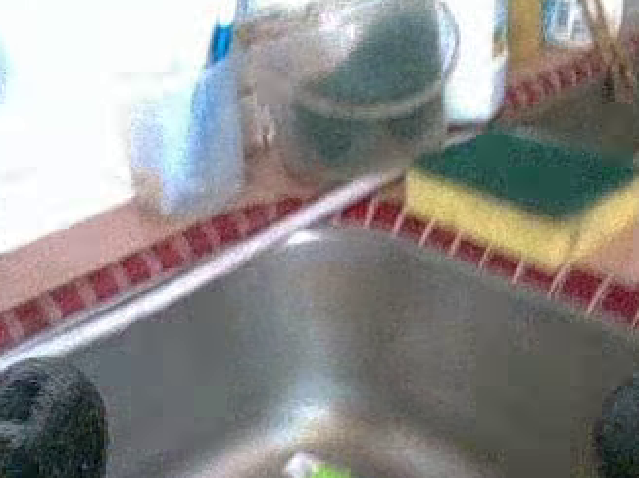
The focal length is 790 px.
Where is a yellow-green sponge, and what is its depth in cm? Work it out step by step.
Location: (547, 202)
Opposite edges: (410, 171), (633, 224)
Size in pixels = sqrt((633 - 410)^2 + (224 - 171)^2) = 229 px
Actual size ≈ 10.7 cm
Depth = focal length * actual size / size in pixels = 790 * 10.7 / 229 = 36.9 cm
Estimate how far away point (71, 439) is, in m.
0.086
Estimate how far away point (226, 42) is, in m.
0.389
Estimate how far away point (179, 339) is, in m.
0.405
